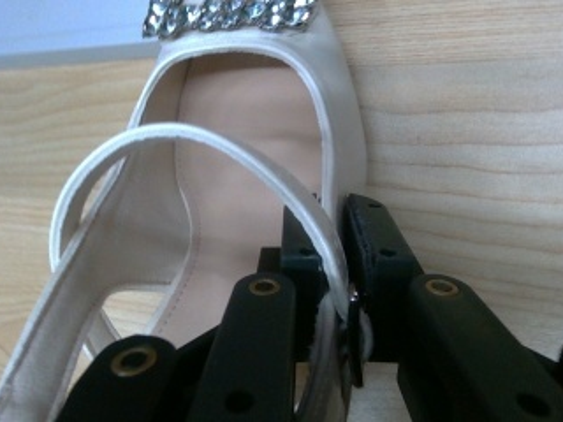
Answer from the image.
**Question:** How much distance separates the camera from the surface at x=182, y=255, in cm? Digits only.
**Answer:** 16

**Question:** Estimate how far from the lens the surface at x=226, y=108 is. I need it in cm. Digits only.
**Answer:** 17

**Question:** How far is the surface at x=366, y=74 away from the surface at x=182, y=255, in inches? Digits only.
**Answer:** 4

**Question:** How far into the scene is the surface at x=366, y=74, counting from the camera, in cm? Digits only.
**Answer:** 15

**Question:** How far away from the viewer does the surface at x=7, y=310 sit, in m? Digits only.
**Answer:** 0.19

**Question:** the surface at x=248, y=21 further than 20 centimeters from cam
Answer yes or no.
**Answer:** No.

